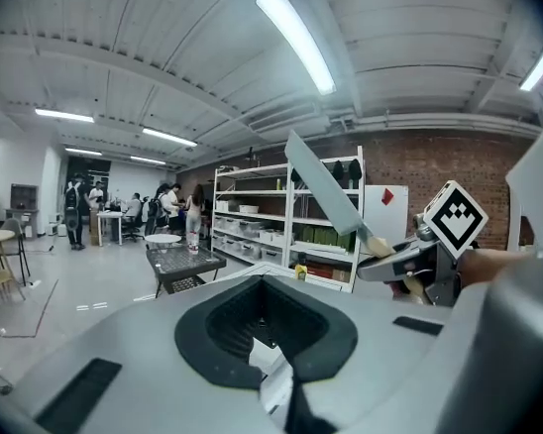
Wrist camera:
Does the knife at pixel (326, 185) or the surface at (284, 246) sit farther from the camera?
surface at (284, 246)
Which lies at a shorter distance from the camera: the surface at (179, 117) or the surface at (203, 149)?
surface at (179, 117)
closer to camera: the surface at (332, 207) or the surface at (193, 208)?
surface at (332, 207)
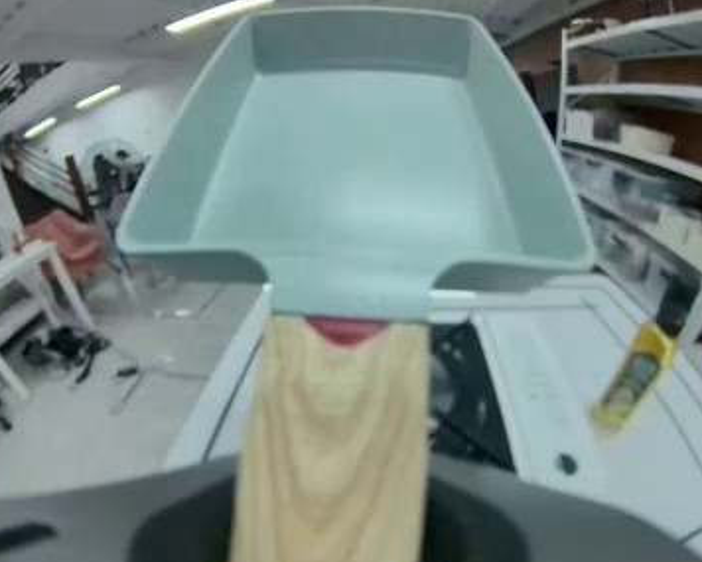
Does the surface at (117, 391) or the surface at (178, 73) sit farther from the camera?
surface at (178, 73)
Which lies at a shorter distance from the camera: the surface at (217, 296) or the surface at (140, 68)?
surface at (217, 296)
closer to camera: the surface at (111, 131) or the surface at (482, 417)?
surface at (482, 417)
